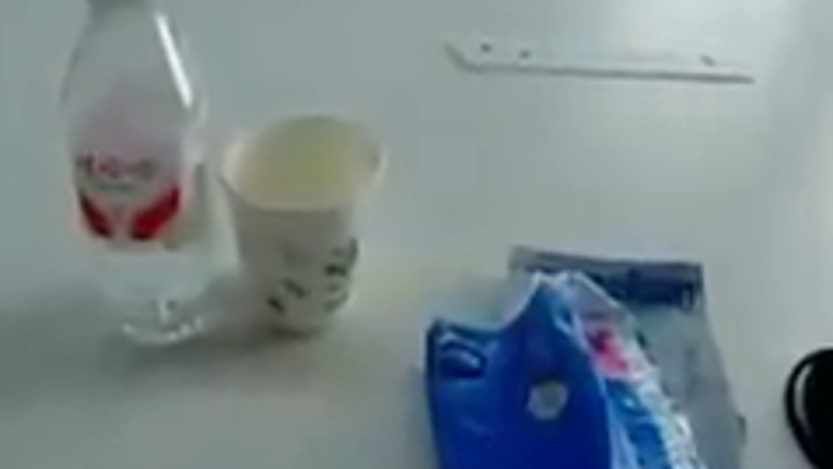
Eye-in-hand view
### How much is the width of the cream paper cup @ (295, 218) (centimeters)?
Roughly 5.1 cm.

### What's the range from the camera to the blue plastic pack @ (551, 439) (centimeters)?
27.0 cm, roughly.

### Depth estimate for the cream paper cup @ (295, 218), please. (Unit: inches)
The depth is 11.0 in.

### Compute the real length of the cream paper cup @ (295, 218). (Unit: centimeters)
close to 9.5 cm

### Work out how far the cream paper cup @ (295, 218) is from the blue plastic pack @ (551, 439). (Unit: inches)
Just about 5.1 in.

